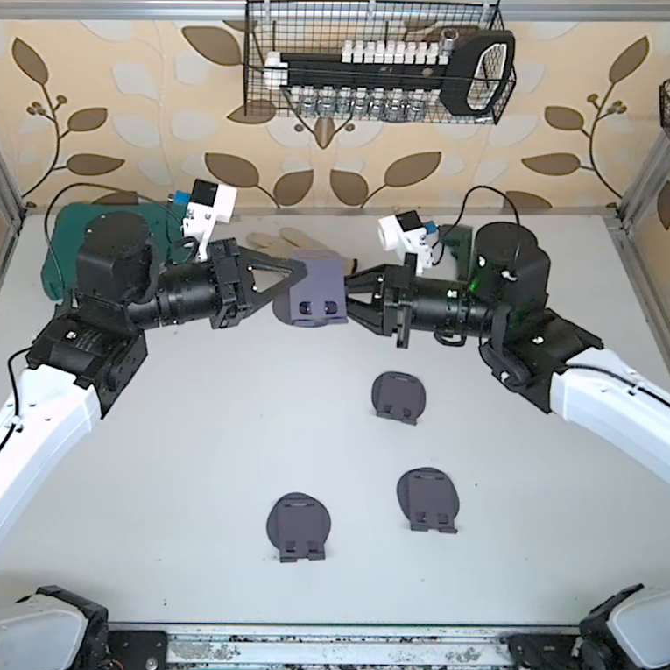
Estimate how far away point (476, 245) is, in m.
0.608
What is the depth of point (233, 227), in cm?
121.8
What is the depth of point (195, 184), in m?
0.660
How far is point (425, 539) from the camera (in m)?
0.844
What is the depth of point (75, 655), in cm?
64.2
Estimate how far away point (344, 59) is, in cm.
83.7
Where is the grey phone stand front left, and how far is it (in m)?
(298, 525), 0.855 m
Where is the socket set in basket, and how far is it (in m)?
(468, 72), 0.851 m
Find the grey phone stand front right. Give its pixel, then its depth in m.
(426, 497), 0.880 m
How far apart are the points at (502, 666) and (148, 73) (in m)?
0.961
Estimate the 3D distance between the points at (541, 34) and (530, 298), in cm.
56.6
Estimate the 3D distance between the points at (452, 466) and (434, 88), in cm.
52.5
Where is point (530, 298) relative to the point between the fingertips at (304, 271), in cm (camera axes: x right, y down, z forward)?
21.1, 2.6, -6.0
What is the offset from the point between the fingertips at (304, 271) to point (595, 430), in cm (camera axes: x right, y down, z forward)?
24.9, 13.9, -10.9
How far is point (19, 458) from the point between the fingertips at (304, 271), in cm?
32.3
